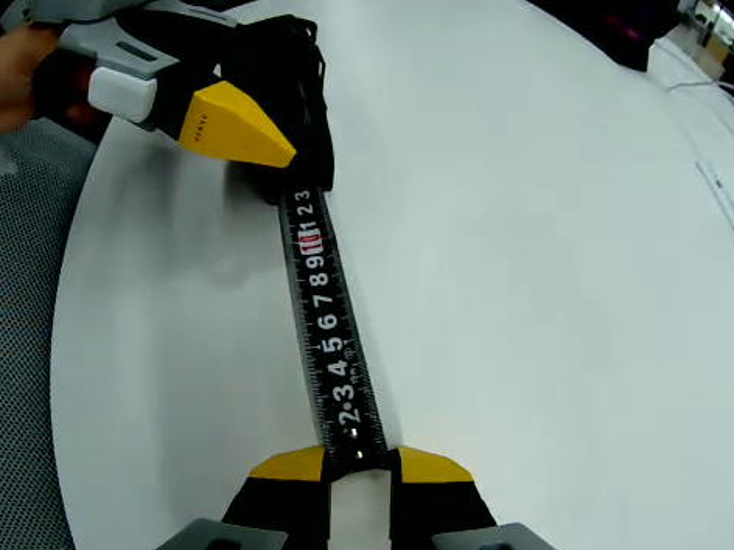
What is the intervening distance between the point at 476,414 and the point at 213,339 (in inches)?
4.94

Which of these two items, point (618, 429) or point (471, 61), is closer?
point (618, 429)

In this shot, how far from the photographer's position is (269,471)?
0.079 meters

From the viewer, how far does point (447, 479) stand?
0.078 meters

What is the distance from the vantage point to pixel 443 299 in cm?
14.7

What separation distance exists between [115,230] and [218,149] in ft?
0.405

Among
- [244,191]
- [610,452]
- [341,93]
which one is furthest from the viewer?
[341,93]

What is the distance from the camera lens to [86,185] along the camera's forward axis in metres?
0.200

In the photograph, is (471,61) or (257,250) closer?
(257,250)

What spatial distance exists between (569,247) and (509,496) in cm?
13.0

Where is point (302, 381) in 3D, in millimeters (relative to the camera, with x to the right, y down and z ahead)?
(-28, 46, 136)

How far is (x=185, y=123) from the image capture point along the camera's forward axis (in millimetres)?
112

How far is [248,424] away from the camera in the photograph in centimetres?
12.8

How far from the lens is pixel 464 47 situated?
236mm

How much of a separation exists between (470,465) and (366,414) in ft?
0.179

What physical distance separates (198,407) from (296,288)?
0.248ft

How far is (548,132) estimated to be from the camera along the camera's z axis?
0.625 feet

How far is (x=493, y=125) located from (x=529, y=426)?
18.1 cm

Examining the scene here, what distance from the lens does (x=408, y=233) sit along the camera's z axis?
16.1 cm

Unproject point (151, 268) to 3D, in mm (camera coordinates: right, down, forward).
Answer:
(-125, -5, 163)

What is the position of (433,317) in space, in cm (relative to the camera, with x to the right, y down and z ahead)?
(3.0, 1.9, 14.4)

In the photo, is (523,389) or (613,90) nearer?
(523,389)

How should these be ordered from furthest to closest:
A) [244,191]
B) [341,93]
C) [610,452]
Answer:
[341,93] → [244,191] → [610,452]
